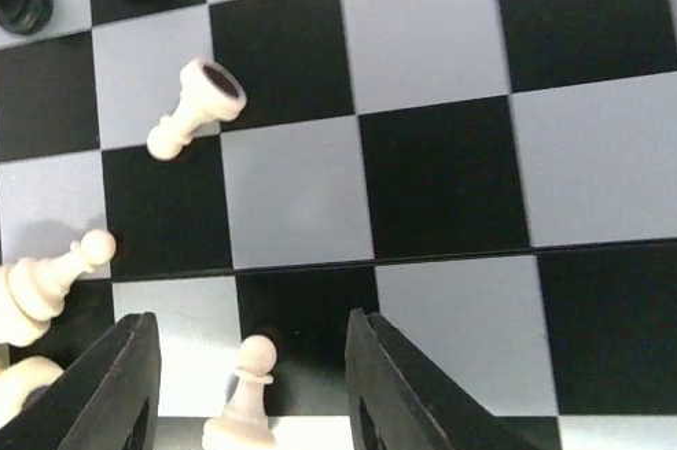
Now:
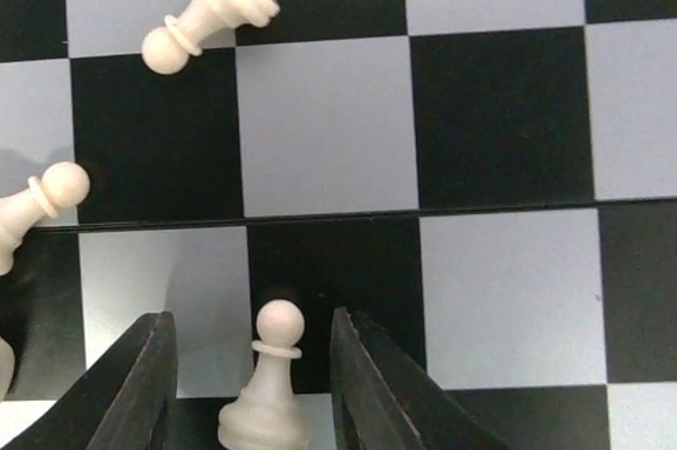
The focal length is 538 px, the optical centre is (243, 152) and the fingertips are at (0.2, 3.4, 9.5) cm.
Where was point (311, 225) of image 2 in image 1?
[285, 274]
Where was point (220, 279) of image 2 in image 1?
[216, 319]
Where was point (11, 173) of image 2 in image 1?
[63, 238]
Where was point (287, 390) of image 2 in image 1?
[260, 410]
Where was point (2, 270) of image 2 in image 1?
[54, 313]
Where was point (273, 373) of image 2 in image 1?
[249, 396]
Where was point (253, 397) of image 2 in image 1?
[232, 414]
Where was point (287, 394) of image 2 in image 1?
[259, 414]
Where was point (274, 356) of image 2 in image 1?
[250, 381]
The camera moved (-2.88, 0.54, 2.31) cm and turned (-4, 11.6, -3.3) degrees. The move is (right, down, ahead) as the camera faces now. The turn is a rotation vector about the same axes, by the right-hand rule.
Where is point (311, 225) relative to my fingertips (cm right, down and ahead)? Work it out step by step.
Same point in image 1: (285, 274)
Lens distortion: small
With the camera's turn undone = (285, 274) rotated by (4, -11.6, 3.3) degrees = (170, 235)
Shift in x = 170 − 311 = -141 px
Pixels from centre = 170 − 243 = -73 px
Depth = (focal length × move right − pixels from centre × move ahead) ÷ shift = (538 × (-2.88) − (-73) × 2.31) ÷ (-141) = (-1549.44 − (-168.63)) ÷ (-141) = -1380.81 ÷ (-141) = 9.8 cm
Right of the camera = (x − centre x) × depth ÷ focal length = (311 − 243) × 9.8 ÷ 538 = 1.2 cm
Down from the camera = (y − centre y) × depth ÷ focal length = (225 − 152) × 9.8 ÷ 538 = 1.3 cm
Offset = (right, down, depth) − fingertips = (1.2, 1.3, 9.8) − (0.2, 3.4, 9.5) = (1.0, -2.1, 0.3) cm
If I closed now, would that point be between the fingertips? maybe
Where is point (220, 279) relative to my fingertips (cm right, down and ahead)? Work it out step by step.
Same point in image 1: (216, 319)
Lens distortion: small
With the camera's turn undone = (216, 319) rotated by (4, -11.6, 3.3) degrees = (97, 278)
Shift in x = 97 − 220 = -123 px
Pixels from centre = 97 − 243 = -146 px
Depth = (focal length × move right − pixels from centre × move ahead) ÷ shift = (538 × (-2.88) − (-146) × 2.31) ÷ (-123) = (-1549.44 − (-337.26)) ÷ (-123) = -1212.18 ÷ (-123) = 9.9 cm
Right of the camera = (x − centre x) × depth ÷ focal length = (220 − 243) × 9.9 ÷ 538 = -0.4 cm
Down from the camera = (y − centre y) × depth ÷ focal length = (279 − 152) × 9.9 ÷ 538 = 2.3 cm
Offset = (right, down, depth) − fingertips = (-0.4, 2.3, 9.9) − (0.2, 3.4, 9.5) = (-0.6, -1.1, 0.4) cm
If I closed now, would that point be between the fingertips? maybe
